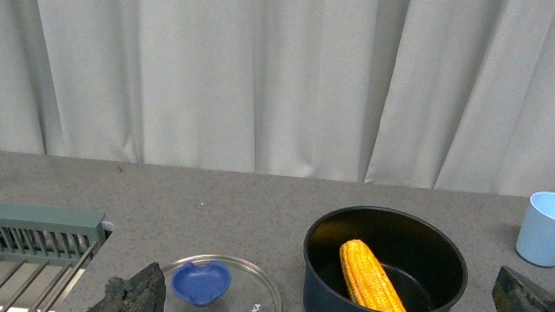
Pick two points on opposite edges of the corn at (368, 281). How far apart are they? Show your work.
Actual span ≈ 4.4 cm
Edge pixels: (349, 292), (385, 272)
Span in pixels = √((385 − 349)² + (292 − 272)²) = 41 px
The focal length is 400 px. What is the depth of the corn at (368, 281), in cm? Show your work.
Distance from the camera = focal length × actual span / span in pixels = 400 × 4.4 / 41 = 42.9 cm
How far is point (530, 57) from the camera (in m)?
0.570
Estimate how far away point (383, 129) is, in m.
0.640
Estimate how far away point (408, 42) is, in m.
0.561
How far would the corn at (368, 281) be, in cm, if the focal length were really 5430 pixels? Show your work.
Distance from the camera = focal length × actual span / span in pixels = 5430 × 4.4 / 41 = 582.7 cm
